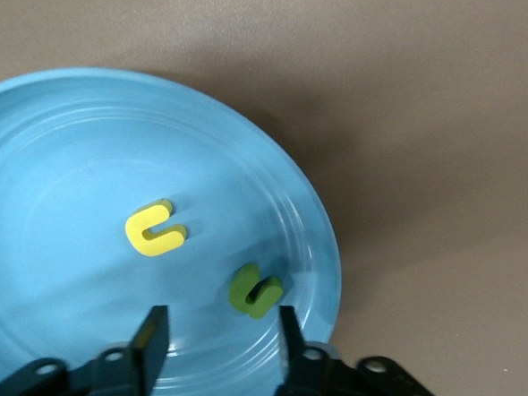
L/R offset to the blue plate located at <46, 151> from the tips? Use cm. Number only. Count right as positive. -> -7.6
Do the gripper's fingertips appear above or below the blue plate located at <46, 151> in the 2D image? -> below
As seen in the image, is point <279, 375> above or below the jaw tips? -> below
